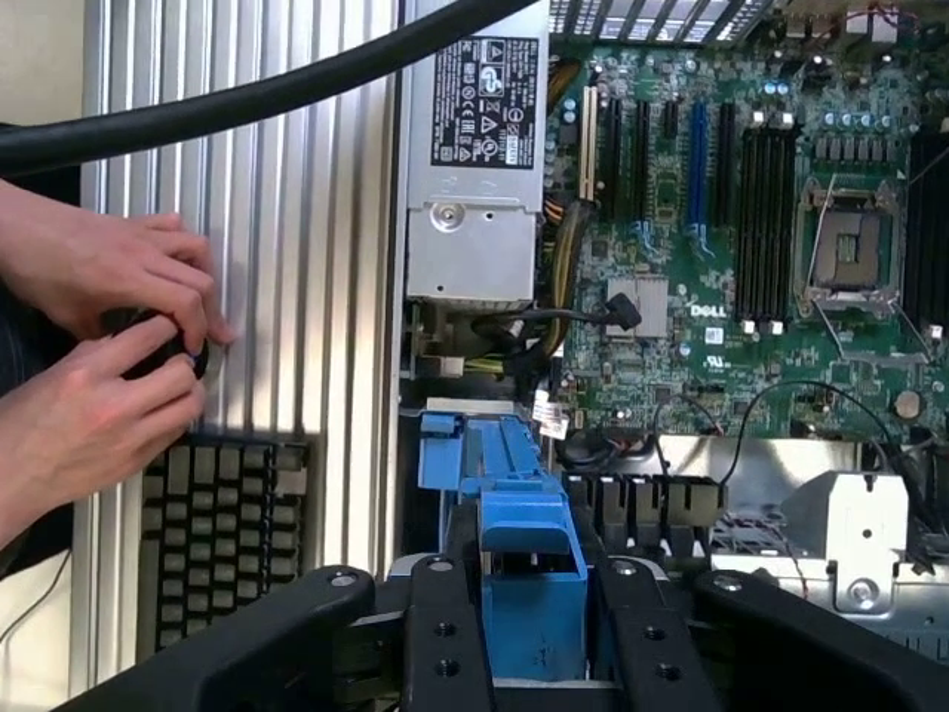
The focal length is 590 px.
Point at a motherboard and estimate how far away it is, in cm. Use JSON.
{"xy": [756, 178], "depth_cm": 42.8}
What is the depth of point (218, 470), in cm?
43.4
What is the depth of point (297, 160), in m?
0.46
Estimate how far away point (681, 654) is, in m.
0.08
